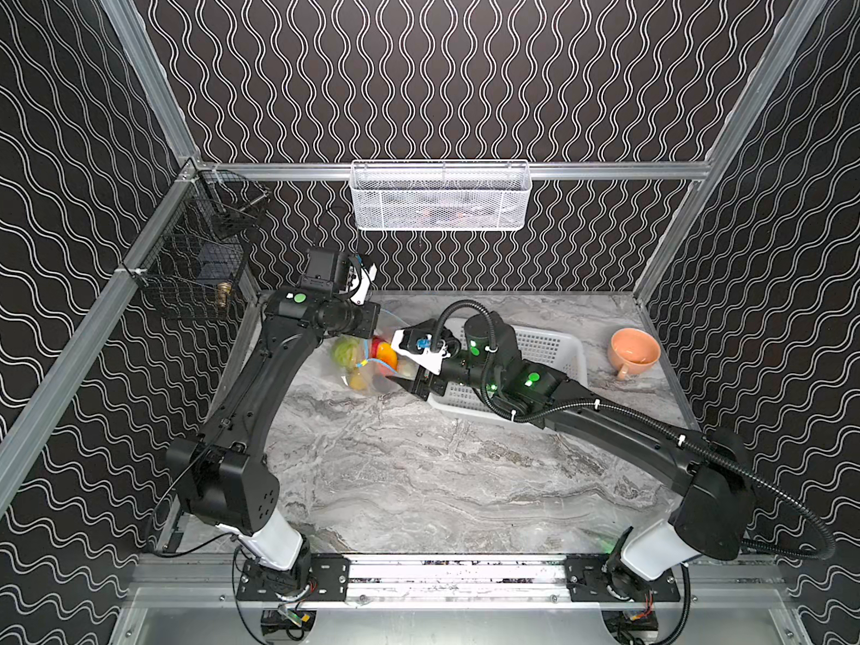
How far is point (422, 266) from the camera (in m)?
1.201
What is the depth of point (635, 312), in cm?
119.2
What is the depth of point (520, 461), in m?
0.909
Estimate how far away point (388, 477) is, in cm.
88.4
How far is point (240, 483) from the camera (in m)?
0.421
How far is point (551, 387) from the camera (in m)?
0.558
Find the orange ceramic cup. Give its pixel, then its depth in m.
(630, 351), 1.065 m
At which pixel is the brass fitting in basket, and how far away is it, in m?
(223, 288), 0.829 m
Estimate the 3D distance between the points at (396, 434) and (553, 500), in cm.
36.6
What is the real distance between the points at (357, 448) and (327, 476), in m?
0.087
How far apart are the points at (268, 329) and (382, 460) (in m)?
0.489
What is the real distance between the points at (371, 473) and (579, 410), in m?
0.527
